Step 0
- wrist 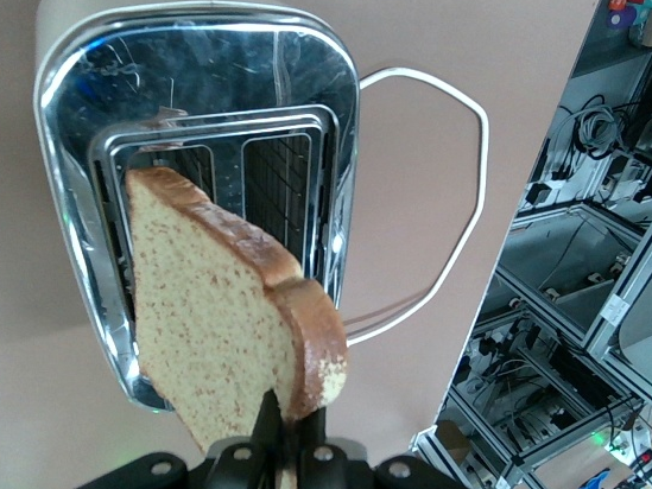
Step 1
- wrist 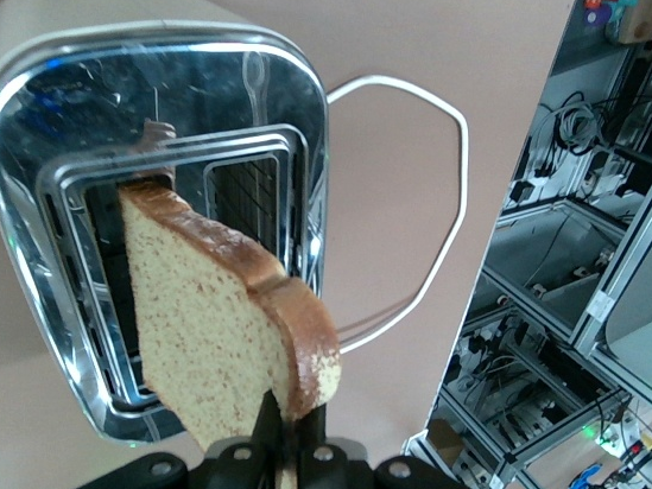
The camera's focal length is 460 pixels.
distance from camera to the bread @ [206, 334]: 17 centimetres
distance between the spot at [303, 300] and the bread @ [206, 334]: 5 centimetres
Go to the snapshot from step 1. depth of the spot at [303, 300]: 14 centimetres
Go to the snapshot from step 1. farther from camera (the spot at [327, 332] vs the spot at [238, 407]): the spot at [238, 407]
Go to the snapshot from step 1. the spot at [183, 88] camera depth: 18 centimetres
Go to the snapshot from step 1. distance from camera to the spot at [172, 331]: 19 centimetres
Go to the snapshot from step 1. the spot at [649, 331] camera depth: 133 centimetres
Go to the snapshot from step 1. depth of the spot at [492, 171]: 61 centimetres
